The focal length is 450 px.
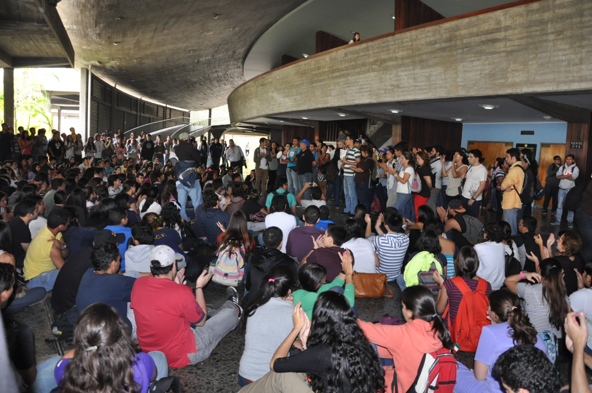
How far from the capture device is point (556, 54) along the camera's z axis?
743 cm

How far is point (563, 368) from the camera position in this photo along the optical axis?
4.09 m

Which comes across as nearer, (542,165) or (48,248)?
(48,248)

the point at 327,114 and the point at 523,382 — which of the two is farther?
the point at 327,114

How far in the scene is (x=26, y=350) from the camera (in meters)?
2.81

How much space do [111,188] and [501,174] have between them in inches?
356

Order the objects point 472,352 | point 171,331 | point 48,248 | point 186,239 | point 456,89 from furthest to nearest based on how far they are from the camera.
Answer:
point 456,89
point 186,239
point 48,248
point 472,352
point 171,331

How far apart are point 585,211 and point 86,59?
23.4 meters

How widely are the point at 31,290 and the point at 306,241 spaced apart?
3.05m

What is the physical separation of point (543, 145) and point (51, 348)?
14.1 m

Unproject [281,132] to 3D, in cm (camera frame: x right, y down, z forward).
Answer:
(-98, -433, 3017)

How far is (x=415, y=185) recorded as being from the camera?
9289 millimetres

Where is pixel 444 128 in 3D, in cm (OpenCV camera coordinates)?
(533, -244, 1609)

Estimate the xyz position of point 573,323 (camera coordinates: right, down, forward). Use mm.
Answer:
(1573, 719, 2537)

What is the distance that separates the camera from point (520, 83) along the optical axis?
8039mm

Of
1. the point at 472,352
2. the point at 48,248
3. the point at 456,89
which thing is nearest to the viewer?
the point at 472,352

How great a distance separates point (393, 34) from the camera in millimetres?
10219

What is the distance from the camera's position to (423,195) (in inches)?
375

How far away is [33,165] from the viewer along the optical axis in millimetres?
11172

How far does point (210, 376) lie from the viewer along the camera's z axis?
375 centimetres

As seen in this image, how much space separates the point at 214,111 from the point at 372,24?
37010 millimetres

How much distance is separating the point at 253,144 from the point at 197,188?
4462 centimetres
